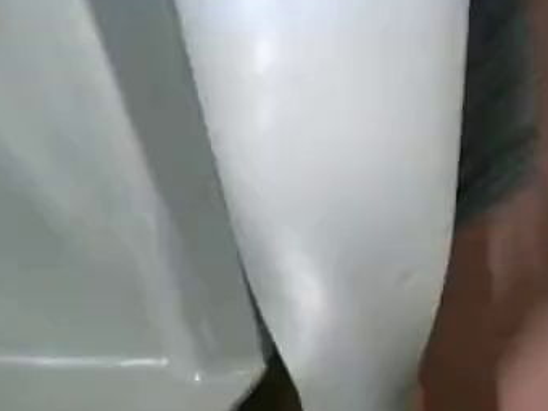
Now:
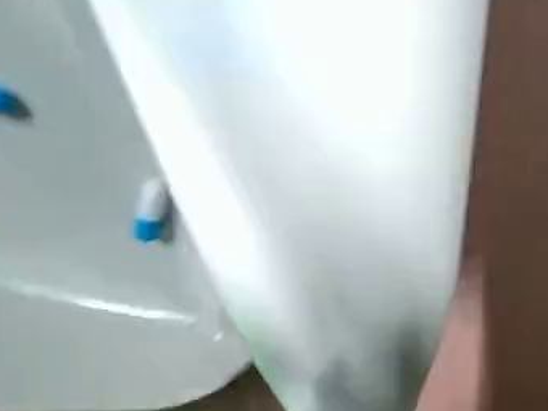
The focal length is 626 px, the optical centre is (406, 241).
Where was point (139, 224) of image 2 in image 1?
moved
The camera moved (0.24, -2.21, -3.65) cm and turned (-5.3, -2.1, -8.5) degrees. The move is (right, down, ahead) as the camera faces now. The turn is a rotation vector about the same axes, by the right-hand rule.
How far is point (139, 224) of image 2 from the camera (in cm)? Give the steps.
In image 1: it moved, so can't triangulate
Estimated depth: about 19.2 cm
